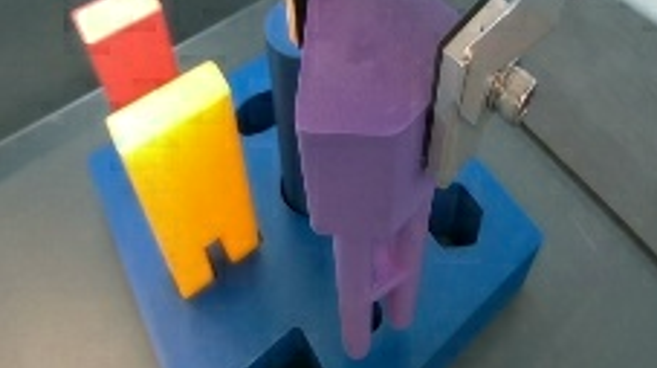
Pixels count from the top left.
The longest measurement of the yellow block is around 3.9 inches.
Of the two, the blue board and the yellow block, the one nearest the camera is the yellow block.
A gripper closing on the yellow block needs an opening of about 2.0 inches.
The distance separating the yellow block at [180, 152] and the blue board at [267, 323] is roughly 3.8 inches.
